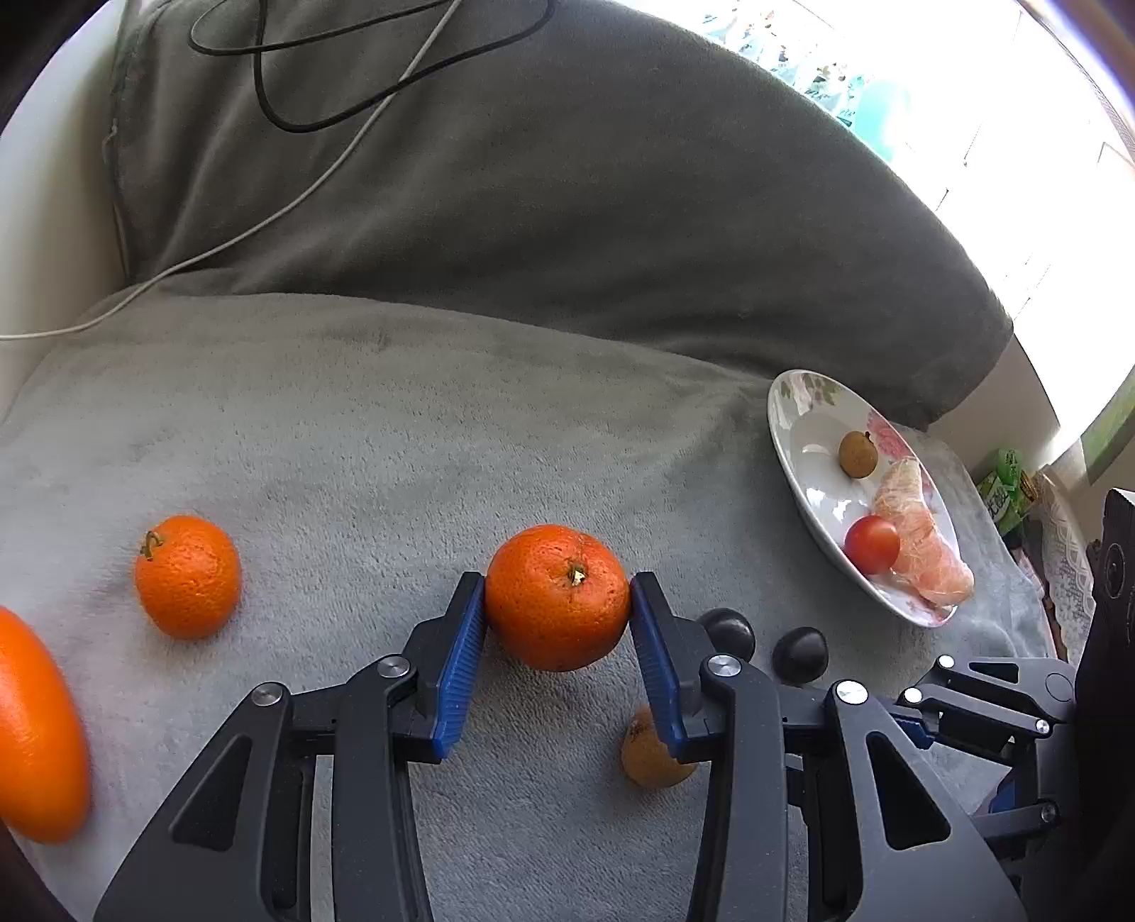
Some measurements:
would the large orange near (557, 593) travel farther from the camera or closer to it on its way to the dark grey cushion near (612, 177)?

farther

At a 2 cm opening, is the large orange near (557, 593) narrow enough for the gripper fingers?

no

In the picture, does the path from the large orange near (557, 593) to the dark grey cushion near (612, 177) go down or up?

up

